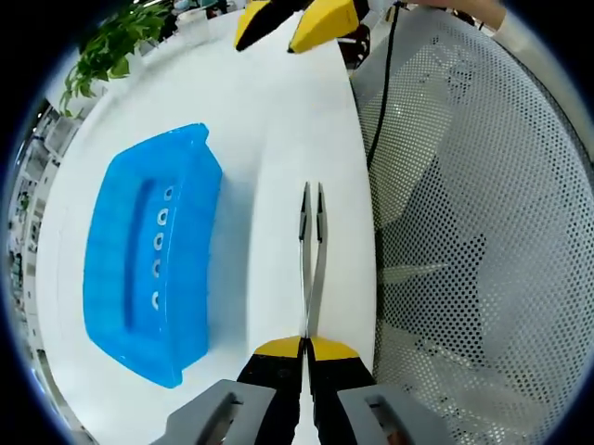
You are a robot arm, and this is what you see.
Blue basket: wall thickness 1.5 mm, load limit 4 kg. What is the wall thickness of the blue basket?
1.5 mm
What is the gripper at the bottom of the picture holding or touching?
A pair of metal tweezers
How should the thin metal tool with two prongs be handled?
Gently, without bending its tips
how much farther is the white worktop at pixel (x=279, y=121) compared to the spot at pixel (x=184, y=280)
6.6 centimeters
Which one is less deep in the scene, the blue container at pixel (x=193, y=271) or the tweezers at pixel (x=319, y=263)?
the blue container
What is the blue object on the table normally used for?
Holding or storing small items
